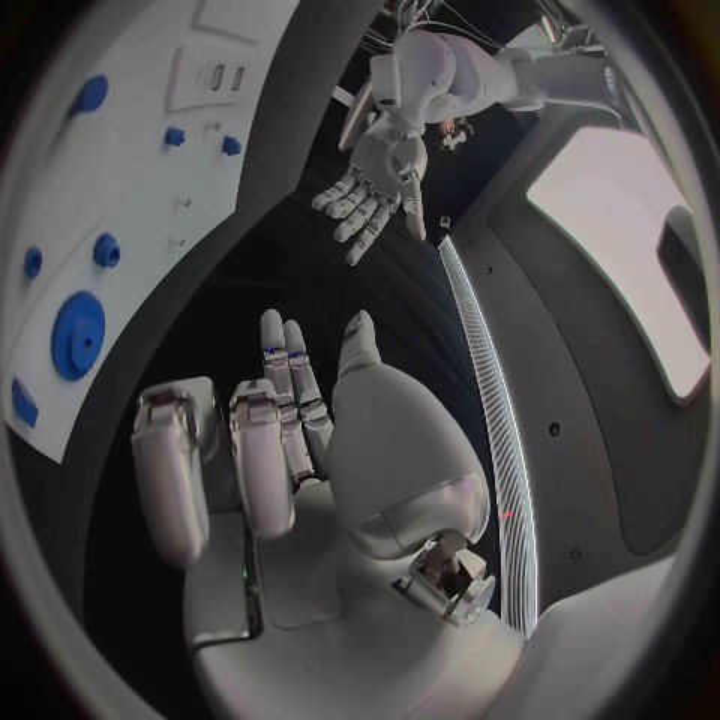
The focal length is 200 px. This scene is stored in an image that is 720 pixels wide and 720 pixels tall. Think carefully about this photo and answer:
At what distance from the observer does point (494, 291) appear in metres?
1.776

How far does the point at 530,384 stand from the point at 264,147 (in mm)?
1801

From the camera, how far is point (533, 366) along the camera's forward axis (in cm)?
118.9

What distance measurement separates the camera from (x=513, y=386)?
1300mm

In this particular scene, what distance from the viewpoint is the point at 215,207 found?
0.237 metres

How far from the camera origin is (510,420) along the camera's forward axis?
3.827 feet

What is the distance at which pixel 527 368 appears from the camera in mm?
1232

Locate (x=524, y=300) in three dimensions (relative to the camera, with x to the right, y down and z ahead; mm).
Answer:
(1544, -440, 1413)

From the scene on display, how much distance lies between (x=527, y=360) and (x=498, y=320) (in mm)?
492

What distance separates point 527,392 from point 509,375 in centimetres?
21.0

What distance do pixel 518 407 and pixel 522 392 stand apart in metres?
0.100

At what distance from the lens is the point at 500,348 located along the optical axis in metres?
1.531

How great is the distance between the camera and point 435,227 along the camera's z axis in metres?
2.794

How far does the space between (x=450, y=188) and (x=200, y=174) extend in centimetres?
335.0

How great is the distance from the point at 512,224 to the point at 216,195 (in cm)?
273.8

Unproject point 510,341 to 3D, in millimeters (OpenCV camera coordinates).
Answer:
(1370, -141, 1447)

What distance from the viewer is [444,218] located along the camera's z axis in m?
2.671

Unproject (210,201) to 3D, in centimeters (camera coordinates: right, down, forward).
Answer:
(-21.1, -18.9, 21.9)
